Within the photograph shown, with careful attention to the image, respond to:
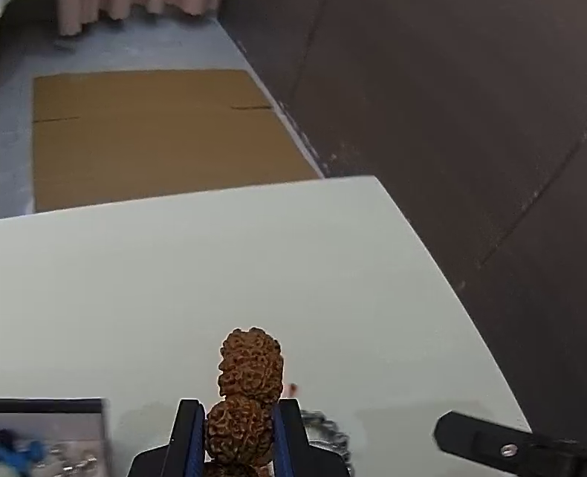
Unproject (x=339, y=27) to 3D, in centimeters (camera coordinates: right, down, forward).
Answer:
(12.5, -52.0, 103.8)

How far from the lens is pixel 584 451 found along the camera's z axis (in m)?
0.12

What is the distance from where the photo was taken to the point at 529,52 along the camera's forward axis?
0.62 meters

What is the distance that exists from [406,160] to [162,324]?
74.6 cm

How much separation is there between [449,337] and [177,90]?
45.28 inches

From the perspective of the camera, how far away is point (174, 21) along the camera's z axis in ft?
5.25

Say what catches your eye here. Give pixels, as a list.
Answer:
- brown seed-bead bracelet (251, 362)

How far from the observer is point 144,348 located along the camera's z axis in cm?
25.5

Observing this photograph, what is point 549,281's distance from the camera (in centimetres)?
63.9

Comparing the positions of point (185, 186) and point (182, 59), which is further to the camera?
point (182, 59)

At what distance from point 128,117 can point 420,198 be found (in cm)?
75.6

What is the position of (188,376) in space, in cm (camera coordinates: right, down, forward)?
(-6.1, 8.0, 25.3)

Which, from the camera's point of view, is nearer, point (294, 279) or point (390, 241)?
point (294, 279)

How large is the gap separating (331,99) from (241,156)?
0.27 m

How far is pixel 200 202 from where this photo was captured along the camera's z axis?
0.35m

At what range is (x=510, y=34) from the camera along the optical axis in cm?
64.4

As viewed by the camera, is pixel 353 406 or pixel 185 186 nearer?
pixel 353 406

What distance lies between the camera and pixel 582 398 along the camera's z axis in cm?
57.6
